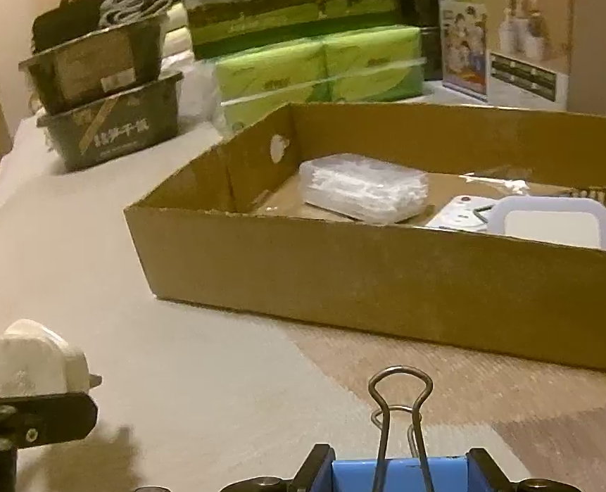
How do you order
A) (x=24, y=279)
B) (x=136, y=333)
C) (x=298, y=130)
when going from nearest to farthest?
(x=136, y=333), (x=24, y=279), (x=298, y=130)

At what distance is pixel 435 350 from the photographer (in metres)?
0.250

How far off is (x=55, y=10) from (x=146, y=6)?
474 millimetres

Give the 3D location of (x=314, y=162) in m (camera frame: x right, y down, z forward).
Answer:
(0.008, -0.062, 0.393)

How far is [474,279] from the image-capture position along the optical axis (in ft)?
0.727

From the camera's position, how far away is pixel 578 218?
0.235 m

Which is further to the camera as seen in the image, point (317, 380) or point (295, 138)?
point (295, 138)

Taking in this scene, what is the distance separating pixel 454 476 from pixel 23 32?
184.5cm

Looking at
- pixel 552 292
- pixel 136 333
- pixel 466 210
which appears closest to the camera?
pixel 552 292

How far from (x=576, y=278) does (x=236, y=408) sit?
166 millimetres

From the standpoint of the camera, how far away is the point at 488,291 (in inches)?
8.71

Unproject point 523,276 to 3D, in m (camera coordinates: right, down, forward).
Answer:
(0.093, 0.012, 0.210)

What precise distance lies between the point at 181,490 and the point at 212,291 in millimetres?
128

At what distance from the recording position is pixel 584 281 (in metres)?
0.197

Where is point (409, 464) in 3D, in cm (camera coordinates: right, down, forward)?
(2.6, 5.3, 12.0)

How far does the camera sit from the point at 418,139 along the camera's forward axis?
16.74 inches

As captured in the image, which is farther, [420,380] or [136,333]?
[136,333]

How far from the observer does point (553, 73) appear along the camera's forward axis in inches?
14.66

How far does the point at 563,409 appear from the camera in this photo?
20.3 cm

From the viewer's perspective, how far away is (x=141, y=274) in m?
0.376

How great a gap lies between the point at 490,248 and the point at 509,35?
30.4cm

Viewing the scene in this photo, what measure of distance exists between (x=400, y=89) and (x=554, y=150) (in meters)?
0.317

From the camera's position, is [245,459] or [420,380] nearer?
[245,459]
